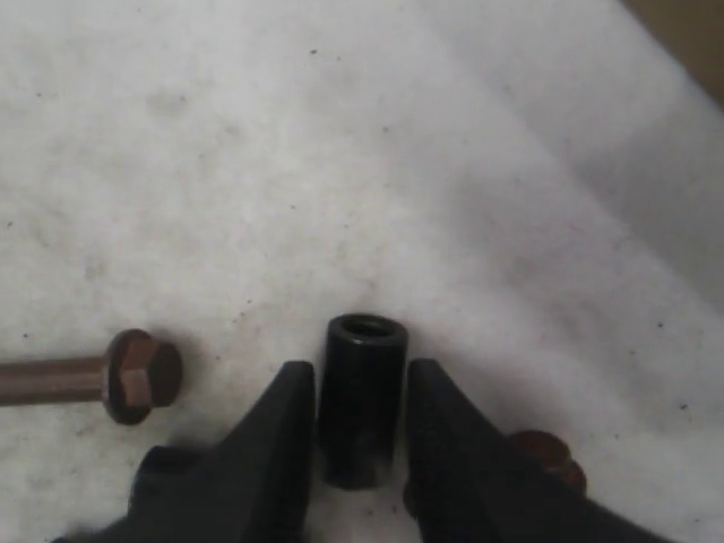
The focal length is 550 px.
What's the z-distance of the spot at [526, 306] from the camera? Report lengths in mm. Format: JSON Answer: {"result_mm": 129}
What's the z-distance of the black sleeve at [362, 419] from the camera? Report lengths in mm. Format: JSON Answer: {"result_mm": 115}
What's the z-distance of the spot at [32, 265] from the camera? Report lengths in mm. Format: JSON Answer: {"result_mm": 130}
What's the z-distance of the spot at [455, 266] from the camera? Report lengths in mm. Format: JSON Answer: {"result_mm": 128}
What's the z-distance of the spot at [632, 165] from the camera? Report lengths in mm. Format: JSON Answer: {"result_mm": 122}
